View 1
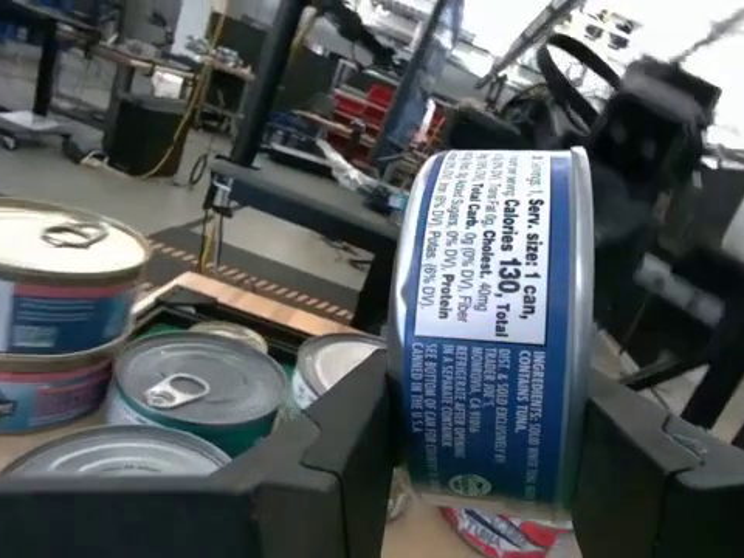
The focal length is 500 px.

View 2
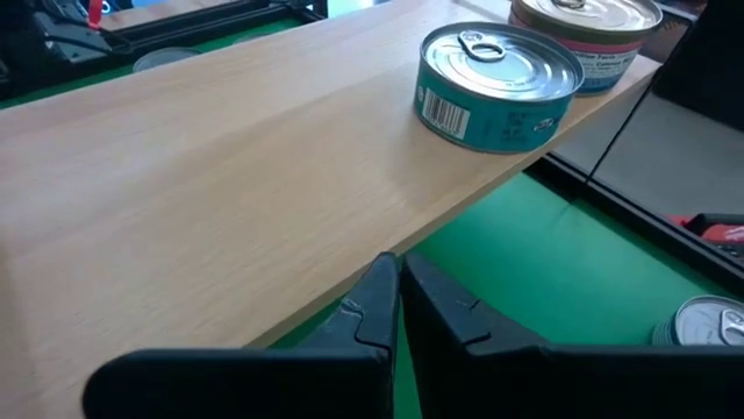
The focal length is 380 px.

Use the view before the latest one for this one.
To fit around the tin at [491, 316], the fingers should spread 3.3 cm.
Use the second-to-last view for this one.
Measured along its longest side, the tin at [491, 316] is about 6.6 cm.
